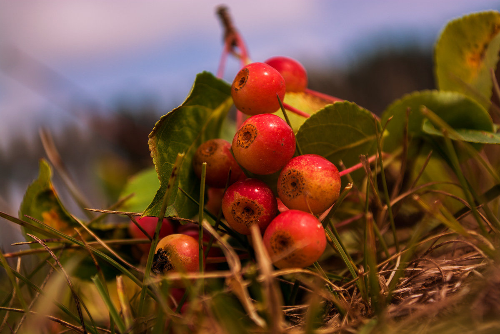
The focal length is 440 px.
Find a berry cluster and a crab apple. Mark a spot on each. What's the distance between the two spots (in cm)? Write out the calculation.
Berry cluster: pixel (254, 195), depth ≈ 9.6 cm
Crab apple: pixel (309, 183), depth ≈ 9.3 cm
Gap in the image plane ≈ 1.2 cm
Depth gap = 9.6 - 9.3 = 0.3 cm
Distance = √(gap in the image plane² + depth gap²) = √(1.2² + 0.3²) = 1.2 cm
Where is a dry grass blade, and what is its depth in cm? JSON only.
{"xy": [236, 277], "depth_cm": 8.0}
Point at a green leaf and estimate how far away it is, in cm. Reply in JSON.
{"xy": [187, 141], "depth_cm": 11.8}
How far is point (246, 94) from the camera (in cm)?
10.9
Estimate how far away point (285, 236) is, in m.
0.09
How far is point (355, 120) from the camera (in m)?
0.12
